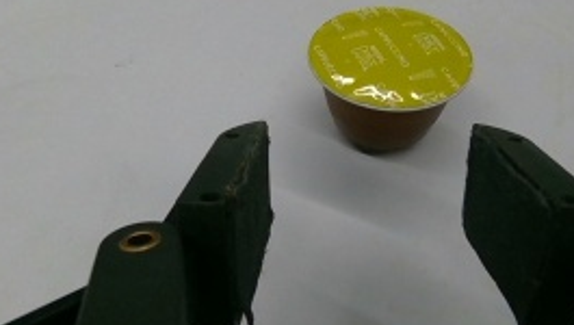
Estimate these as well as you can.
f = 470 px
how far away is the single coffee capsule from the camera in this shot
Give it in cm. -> 13.9 centimeters
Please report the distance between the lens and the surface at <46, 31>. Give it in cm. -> 23.0 centimeters
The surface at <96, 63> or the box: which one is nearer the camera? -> Not found
